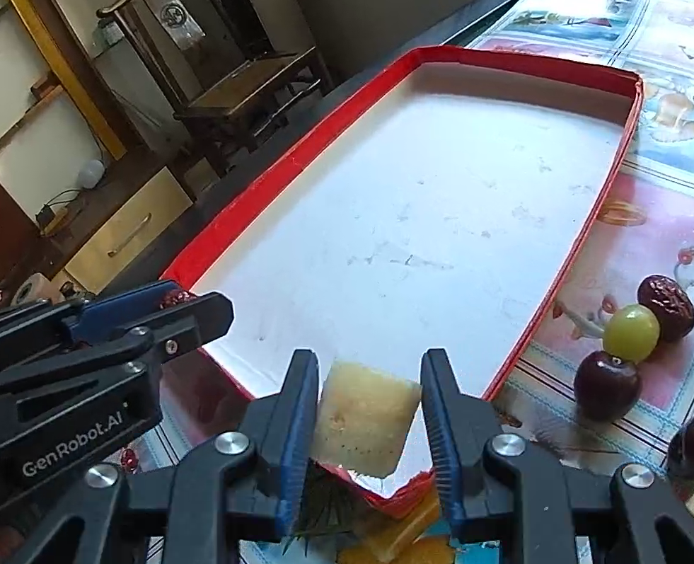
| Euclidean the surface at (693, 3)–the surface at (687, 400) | 426 millimeters |
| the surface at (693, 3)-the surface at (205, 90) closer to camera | the surface at (693, 3) |
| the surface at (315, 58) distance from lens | 1309 millimeters |
